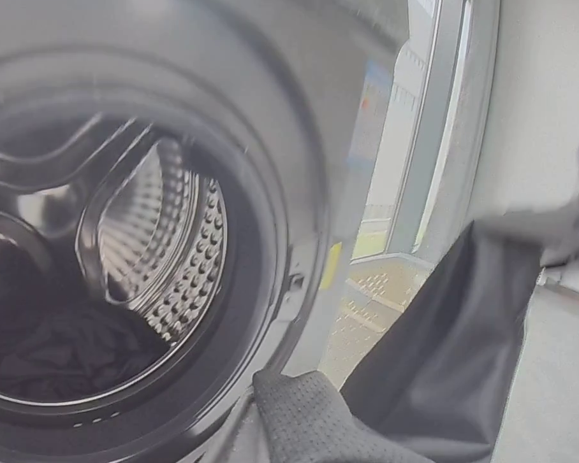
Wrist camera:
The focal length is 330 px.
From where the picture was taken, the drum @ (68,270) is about 41.8 cm away.
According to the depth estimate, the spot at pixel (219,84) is 21.1 cm from the camera.
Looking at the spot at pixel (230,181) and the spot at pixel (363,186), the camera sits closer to the spot at pixel (230,181).
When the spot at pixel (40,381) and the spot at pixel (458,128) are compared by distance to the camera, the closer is the spot at pixel (40,381).
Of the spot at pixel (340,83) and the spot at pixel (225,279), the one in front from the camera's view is the spot at pixel (340,83).
